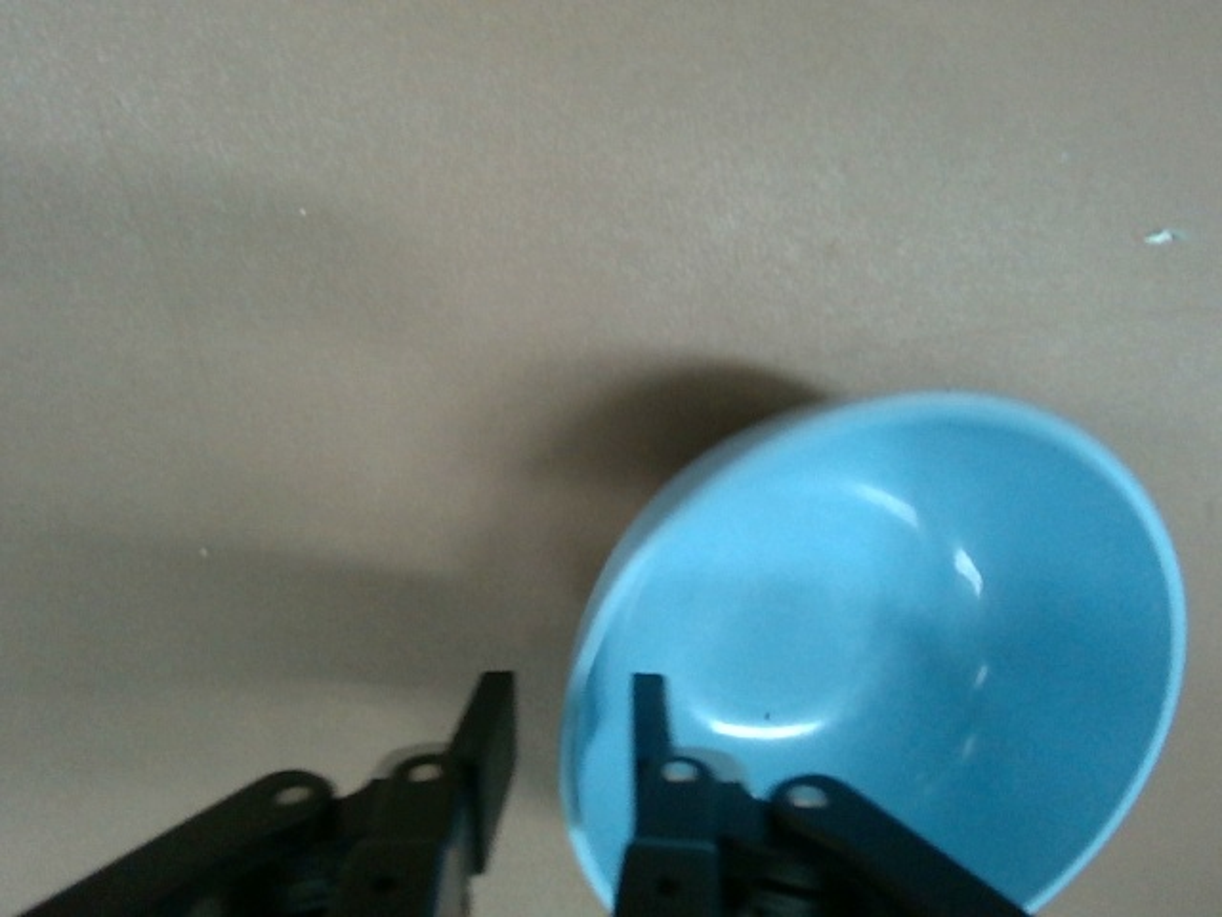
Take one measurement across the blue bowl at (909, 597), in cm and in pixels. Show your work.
Actual size ≈ 13.0 cm
Opposite edges: (577, 649), (1185, 652)
Size in the image = √((1185 − 577)² + (652 − 649)²) = 608 px
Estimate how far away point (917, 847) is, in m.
0.101
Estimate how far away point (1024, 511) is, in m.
0.165
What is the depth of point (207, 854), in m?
0.099
